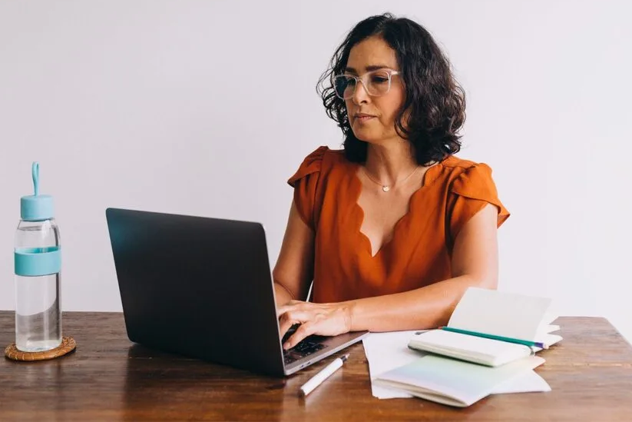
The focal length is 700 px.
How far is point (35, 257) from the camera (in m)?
1.268
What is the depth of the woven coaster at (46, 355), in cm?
126.4
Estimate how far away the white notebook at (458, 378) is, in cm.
112.3
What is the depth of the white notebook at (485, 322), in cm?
132.0
